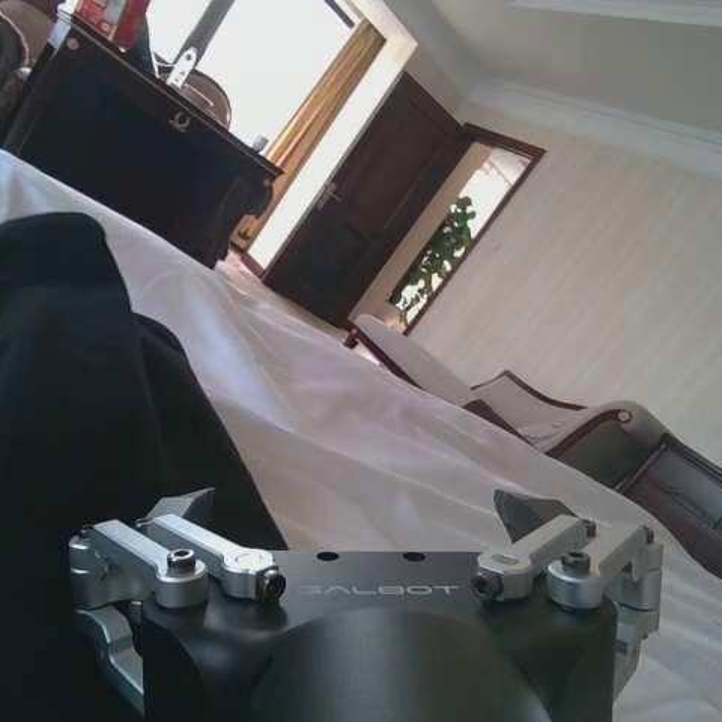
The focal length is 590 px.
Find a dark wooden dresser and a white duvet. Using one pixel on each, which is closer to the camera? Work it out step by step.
Dark wooden dresser: pixel (103, 127), depth ~ 261.3 cm
White duvet: pixel (376, 477), depth ~ 38.6 cm
Comparison: 38.6 < 261.3
Closer: white duvet
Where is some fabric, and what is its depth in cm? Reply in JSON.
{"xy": [300, 136], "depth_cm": 476.7}
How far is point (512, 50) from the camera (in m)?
4.16
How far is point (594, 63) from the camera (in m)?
3.60
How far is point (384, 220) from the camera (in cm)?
503.2
